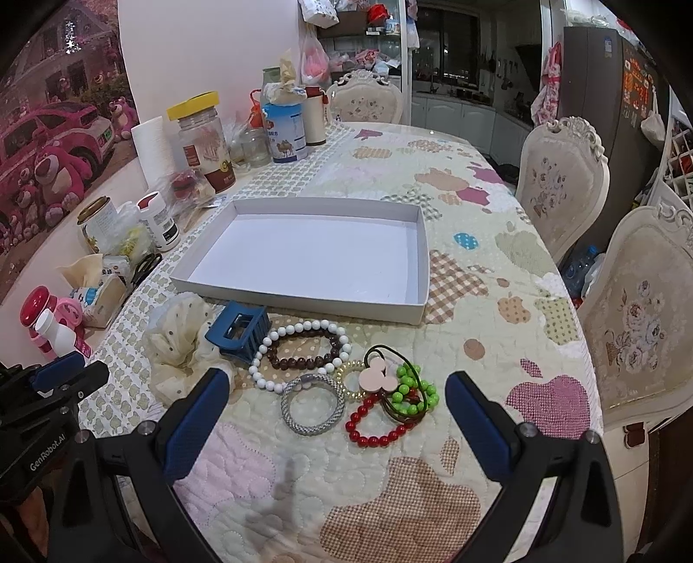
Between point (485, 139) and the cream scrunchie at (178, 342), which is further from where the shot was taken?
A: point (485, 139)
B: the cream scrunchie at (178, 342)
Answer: A: point (485, 139)
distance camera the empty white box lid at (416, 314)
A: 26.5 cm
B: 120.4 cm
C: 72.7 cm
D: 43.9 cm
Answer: A: 26.5 cm
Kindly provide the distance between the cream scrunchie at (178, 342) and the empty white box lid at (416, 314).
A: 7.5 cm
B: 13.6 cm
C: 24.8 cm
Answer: C: 24.8 cm
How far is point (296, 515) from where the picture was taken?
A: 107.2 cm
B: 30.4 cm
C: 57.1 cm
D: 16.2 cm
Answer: D: 16.2 cm
